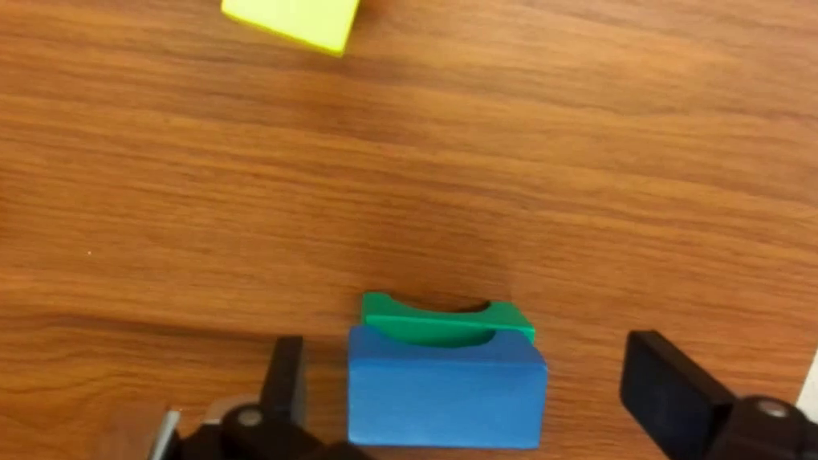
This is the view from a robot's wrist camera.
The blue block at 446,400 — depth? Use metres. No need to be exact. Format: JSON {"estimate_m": 0.20}
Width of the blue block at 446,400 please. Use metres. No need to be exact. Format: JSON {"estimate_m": 0.03}
